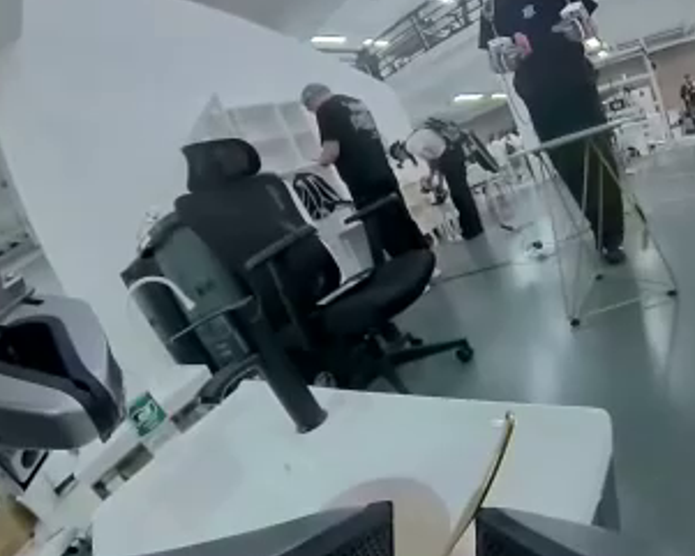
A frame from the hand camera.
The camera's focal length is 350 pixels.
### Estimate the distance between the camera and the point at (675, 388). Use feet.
2.0 feet

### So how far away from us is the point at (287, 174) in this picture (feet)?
9.5 feet

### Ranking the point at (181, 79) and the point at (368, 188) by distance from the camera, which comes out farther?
the point at (181, 79)

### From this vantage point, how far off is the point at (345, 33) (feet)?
20.3 feet

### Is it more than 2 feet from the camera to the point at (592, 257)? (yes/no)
yes

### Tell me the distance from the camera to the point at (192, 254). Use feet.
4.7 feet

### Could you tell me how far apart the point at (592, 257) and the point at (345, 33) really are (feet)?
21.7 feet

